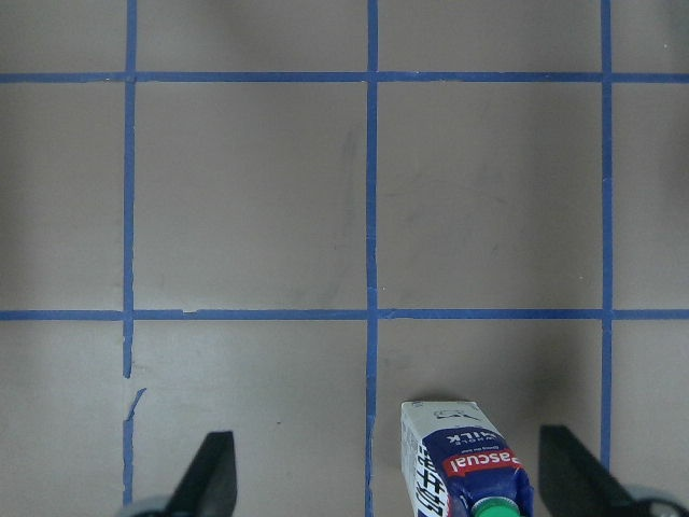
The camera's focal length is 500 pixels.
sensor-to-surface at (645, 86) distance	50.2 centimetres
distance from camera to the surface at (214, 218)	49.9 centimetres
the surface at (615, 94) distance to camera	50.2 centimetres
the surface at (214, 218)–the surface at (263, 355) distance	14.7 centimetres
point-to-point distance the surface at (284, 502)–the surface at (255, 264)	24.3 centimetres
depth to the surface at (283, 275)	50.1 centimetres
